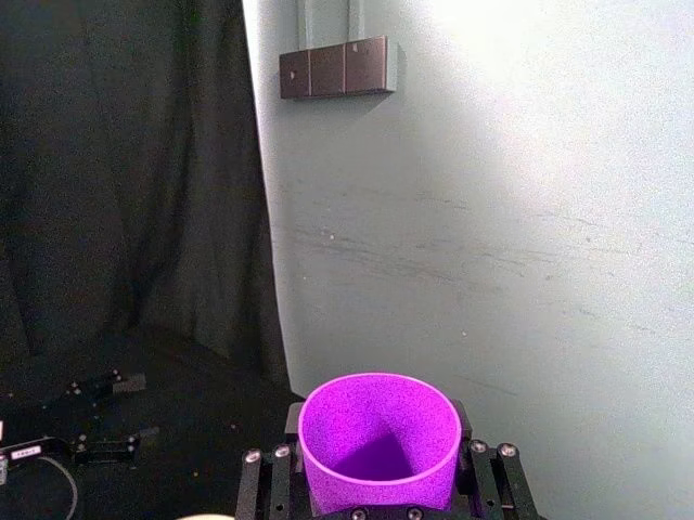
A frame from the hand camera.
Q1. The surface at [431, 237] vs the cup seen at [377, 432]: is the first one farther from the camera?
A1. Yes

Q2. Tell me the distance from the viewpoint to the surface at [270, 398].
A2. 25.9 inches

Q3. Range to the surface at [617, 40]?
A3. 22.1 inches

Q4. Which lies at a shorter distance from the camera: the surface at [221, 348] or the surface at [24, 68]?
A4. The surface at [24, 68]

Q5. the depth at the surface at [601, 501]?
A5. 28.1 inches

